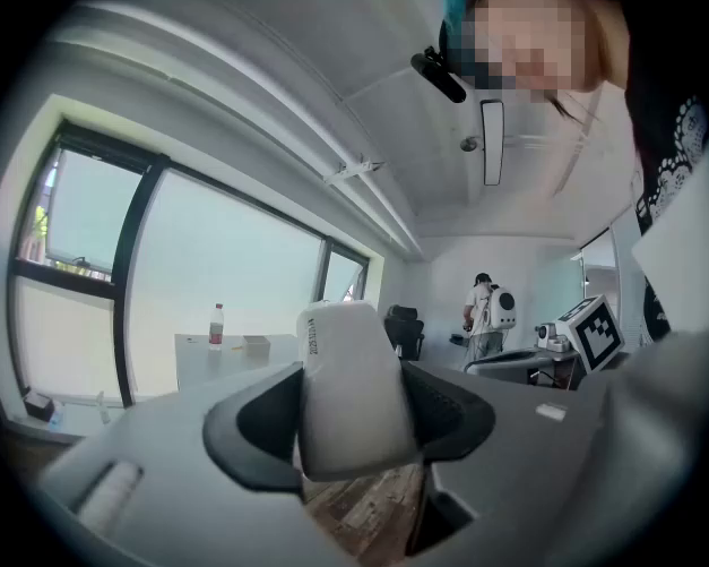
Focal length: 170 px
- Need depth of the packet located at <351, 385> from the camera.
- It's 8 cm away.
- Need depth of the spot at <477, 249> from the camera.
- It's 248 cm away.
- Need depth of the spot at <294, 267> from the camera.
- It's 166 cm away.
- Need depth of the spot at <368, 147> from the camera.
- It's 176 cm away.
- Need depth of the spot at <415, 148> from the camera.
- It's 193 cm away.
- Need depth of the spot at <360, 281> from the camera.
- It's 256 cm away.
